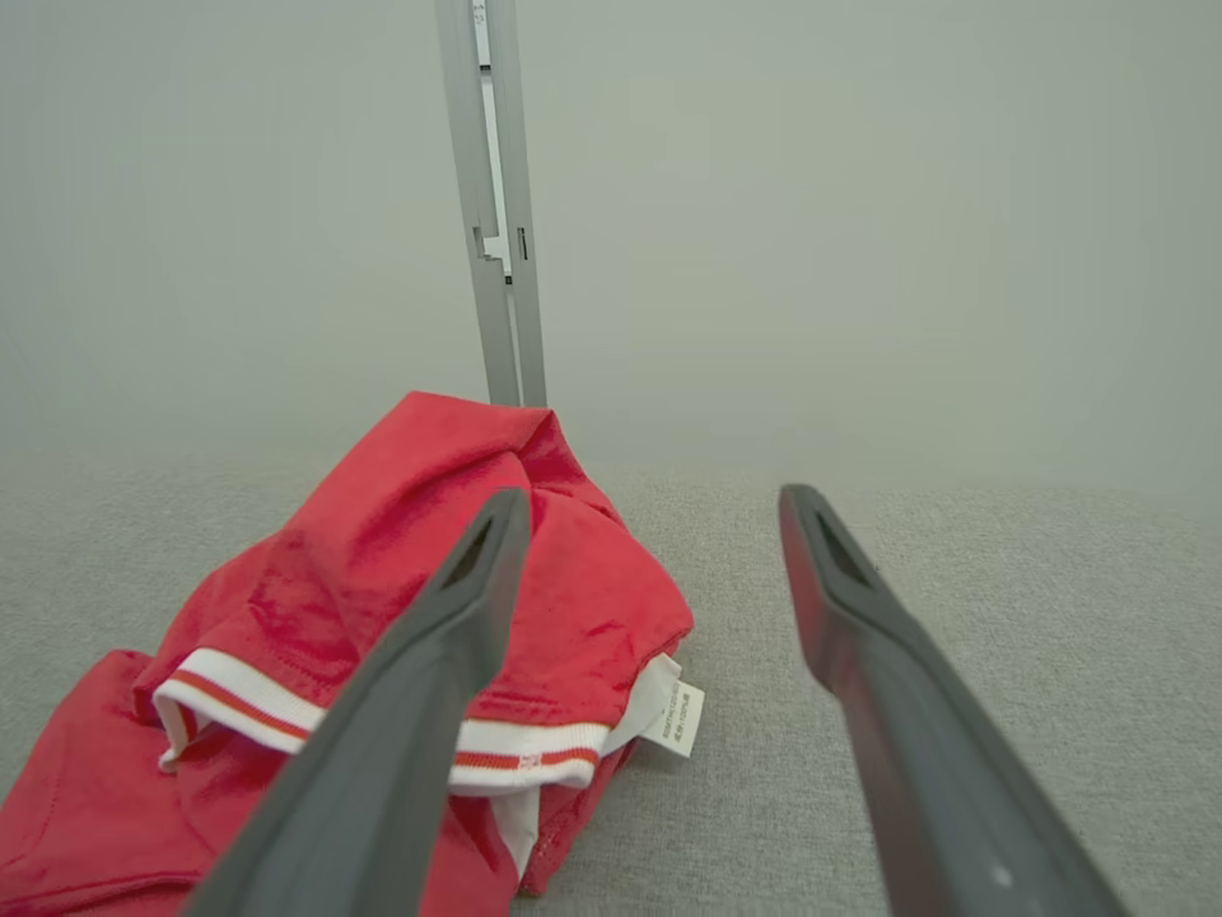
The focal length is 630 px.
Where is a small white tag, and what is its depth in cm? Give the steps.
Pixel: (674, 727)
Edge pixels: (664, 746), (693, 686)
Size in pixels = √((693 - 664)² + (746 - 686)²) = 67 px
True size ≈ 2.7 cm
Depth = focal length · true size / size in pixels = 630 · 2.7 / 67 = 25.4 cm
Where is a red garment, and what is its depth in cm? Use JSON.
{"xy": [107, 836], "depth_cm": 17.2}
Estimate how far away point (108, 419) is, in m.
0.880
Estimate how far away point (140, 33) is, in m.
0.651
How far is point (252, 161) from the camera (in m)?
0.707
